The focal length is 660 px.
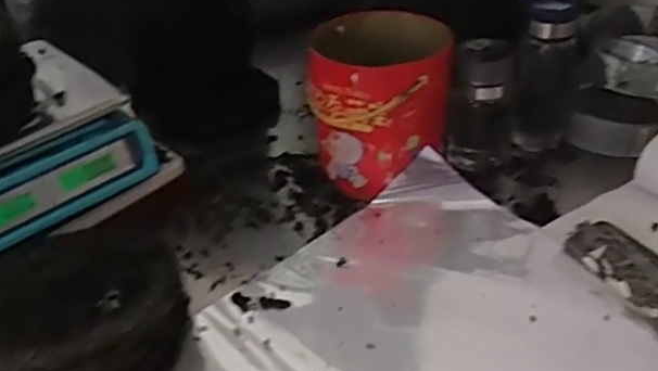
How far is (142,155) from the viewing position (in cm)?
76.3

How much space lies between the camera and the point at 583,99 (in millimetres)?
1025

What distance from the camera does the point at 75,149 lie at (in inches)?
27.60

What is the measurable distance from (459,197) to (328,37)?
11.52 inches

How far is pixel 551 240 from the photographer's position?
0.758 meters

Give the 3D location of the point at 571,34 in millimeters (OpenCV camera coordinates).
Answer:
(329, -205, 887)

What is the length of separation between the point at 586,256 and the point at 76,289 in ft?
1.715

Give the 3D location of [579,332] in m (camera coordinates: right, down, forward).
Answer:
(0.251, 0.147, 0.659)

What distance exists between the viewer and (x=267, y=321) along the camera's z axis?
67.6 cm

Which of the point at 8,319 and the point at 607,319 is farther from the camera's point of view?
the point at 607,319

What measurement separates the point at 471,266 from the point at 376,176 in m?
0.167

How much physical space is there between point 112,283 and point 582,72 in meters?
0.758

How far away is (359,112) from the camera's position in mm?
787

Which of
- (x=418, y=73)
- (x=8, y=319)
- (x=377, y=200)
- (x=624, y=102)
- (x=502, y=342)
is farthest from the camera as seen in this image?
(x=624, y=102)

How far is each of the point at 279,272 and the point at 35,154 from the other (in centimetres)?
28.5

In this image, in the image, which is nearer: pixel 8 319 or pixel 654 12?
pixel 8 319

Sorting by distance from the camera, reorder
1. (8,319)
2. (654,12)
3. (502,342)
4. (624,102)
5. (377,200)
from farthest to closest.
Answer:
1. (654,12)
2. (624,102)
3. (377,200)
4. (502,342)
5. (8,319)

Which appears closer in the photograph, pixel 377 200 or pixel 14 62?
pixel 14 62

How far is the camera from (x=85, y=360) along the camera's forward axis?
0.544m

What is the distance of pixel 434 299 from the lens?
690 millimetres

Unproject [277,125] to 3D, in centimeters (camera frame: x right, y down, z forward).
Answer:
(-8.4, -9.8, 106.8)

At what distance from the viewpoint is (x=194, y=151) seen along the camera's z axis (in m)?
0.973

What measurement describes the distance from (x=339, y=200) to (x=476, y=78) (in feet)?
0.791
